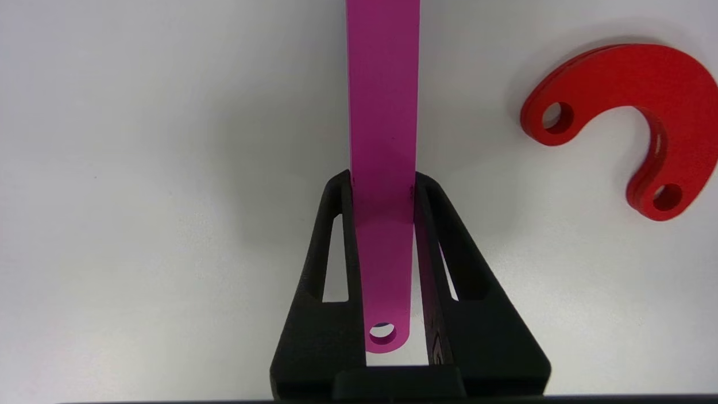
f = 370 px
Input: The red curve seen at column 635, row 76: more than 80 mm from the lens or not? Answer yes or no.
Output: yes
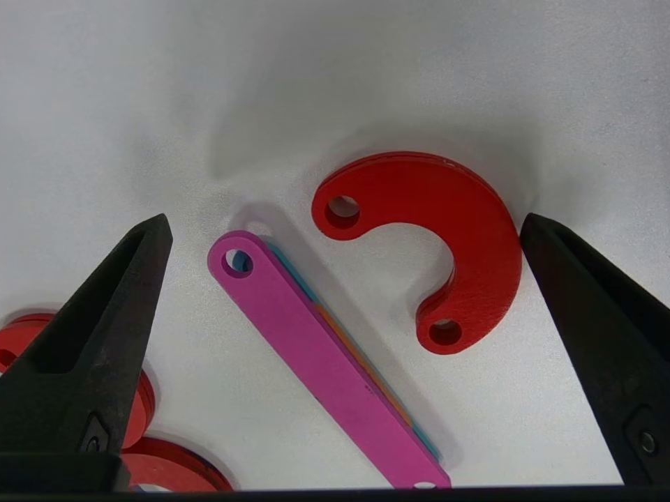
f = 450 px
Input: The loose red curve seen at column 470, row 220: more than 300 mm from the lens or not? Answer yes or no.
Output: no
